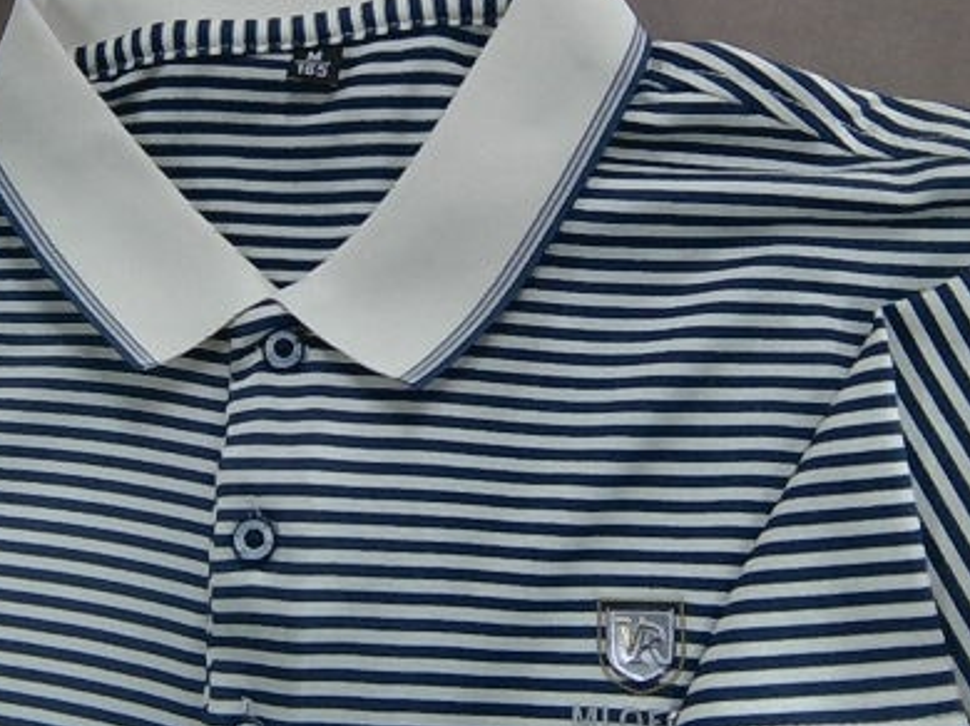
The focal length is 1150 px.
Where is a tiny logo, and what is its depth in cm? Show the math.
Pixel: (640, 635)
Edge pixels: (639, 602), (639, 692)
Apparent span = 692 − 602 = 90 px
True span ≈ 2.0 cm
Distance from the camera = focal length × true span / apparent span = 1150 × 2.0 / 90 = 25.6 cm
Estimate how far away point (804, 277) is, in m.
0.285
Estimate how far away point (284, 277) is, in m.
0.311
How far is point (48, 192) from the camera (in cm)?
31.2
